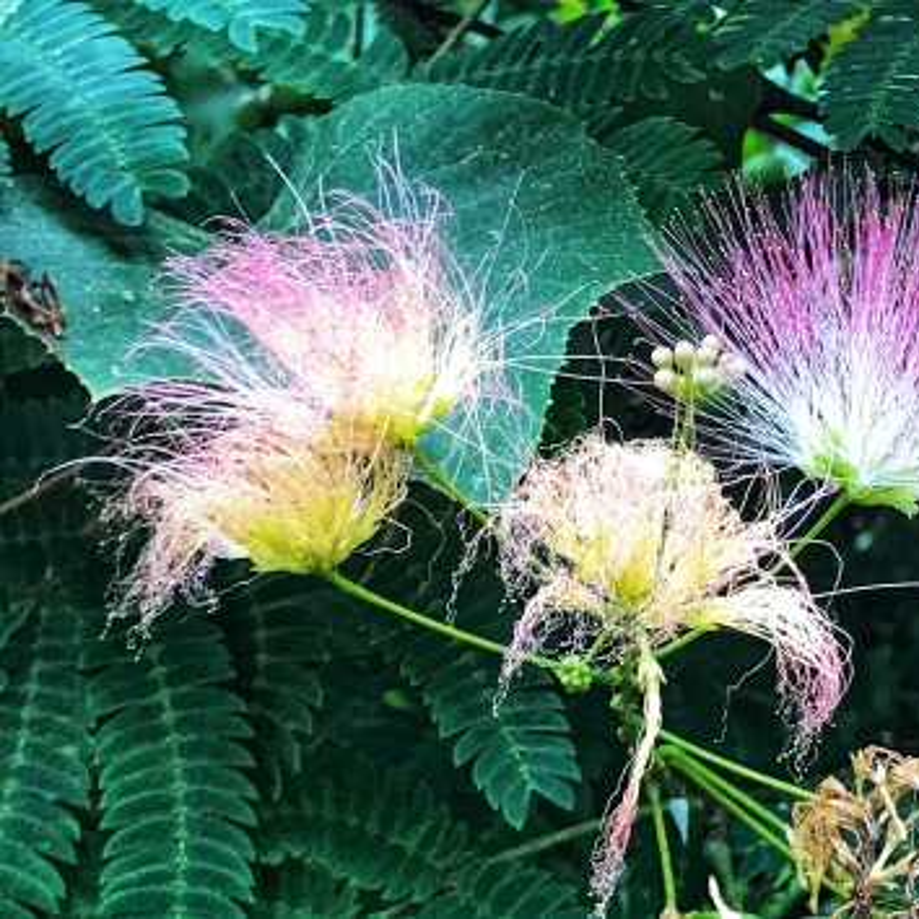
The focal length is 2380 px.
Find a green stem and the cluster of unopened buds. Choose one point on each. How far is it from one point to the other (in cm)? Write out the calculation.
Green stem: pixel (424, 619), depth ≈ 22.9 cm
Cluster of unopened buds: pixel (694, 369), depth ≈ 23.1 cm
Difference across the image ≈ 3.5 cm
Depth difference = 23.1 − 22.9 = 0.2 cm
Distance = √(difference across the image² + depth difference²) = √(3.5² + 0.2²) = 3.5 cm
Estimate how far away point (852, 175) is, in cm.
27.4
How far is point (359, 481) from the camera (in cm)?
23.0
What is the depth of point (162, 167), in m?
0.255
